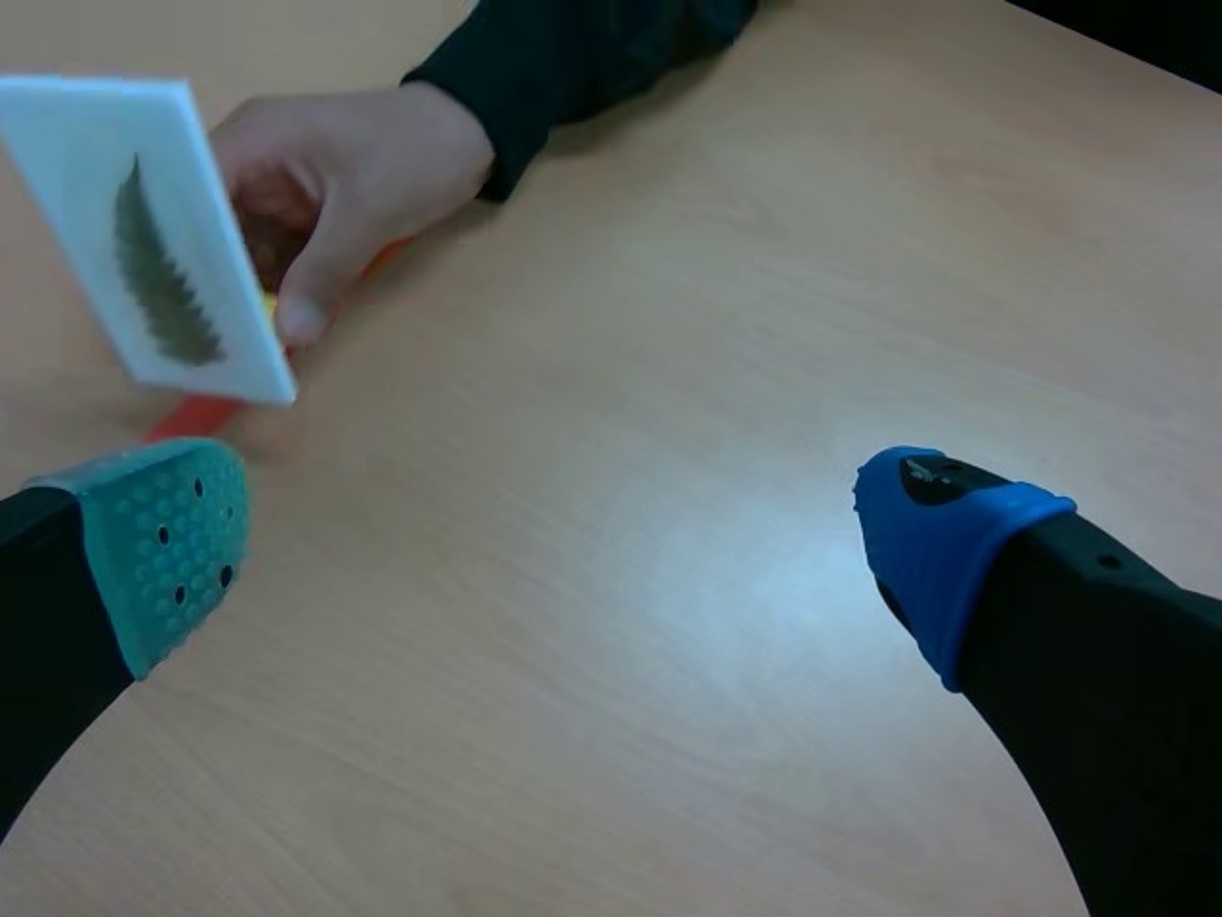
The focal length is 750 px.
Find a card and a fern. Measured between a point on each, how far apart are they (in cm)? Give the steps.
Card: pixel (111, 153), depth ≈ 21.4 cm
Fern: pixel (176, 319), depth ≈ 25.2 cm
Offset in the image plane ≈ 4.2 cm
Depth offset = 25.2 − 21.4 = 3.8 cm
Distance = √(offset in the image plane² + depth offset²) = √(4.2² + 3.8²) = 5.7 cm
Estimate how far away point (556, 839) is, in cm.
26.1
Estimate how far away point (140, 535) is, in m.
0.092
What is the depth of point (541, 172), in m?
0.395
